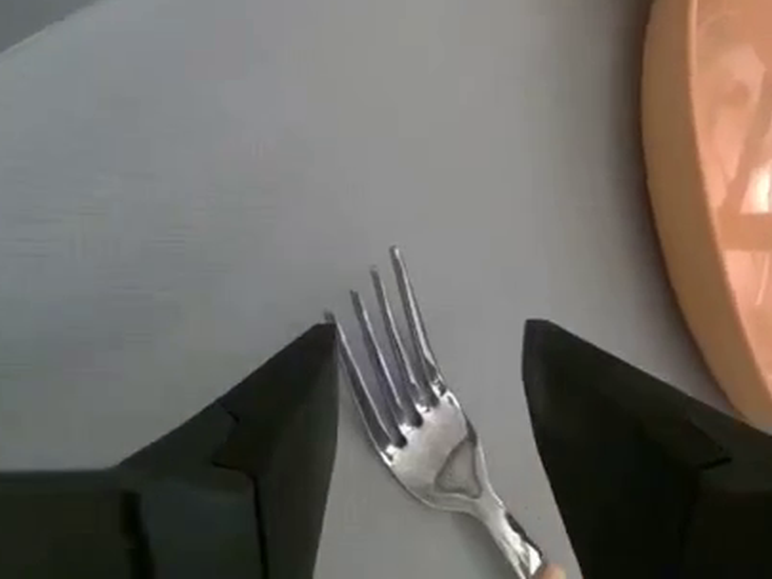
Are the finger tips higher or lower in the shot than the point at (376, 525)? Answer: higher
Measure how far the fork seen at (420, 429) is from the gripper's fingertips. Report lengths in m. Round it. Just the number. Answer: 0.05
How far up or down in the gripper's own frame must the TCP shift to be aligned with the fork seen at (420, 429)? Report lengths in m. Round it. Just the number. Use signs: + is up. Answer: -0.04
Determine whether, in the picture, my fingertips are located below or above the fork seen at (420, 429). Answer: above
